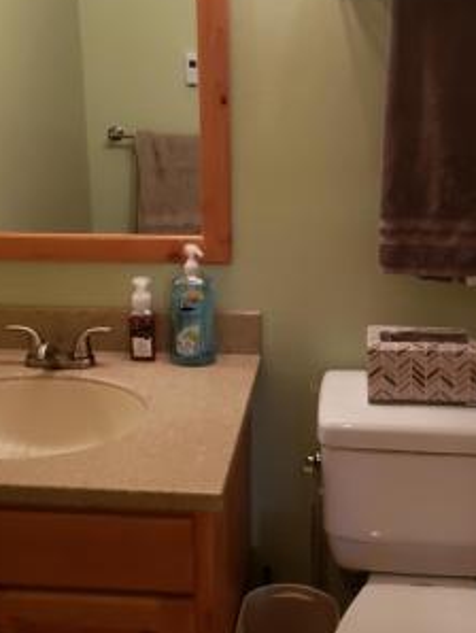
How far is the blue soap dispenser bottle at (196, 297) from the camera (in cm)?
163.1
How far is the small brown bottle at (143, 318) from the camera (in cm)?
165.2
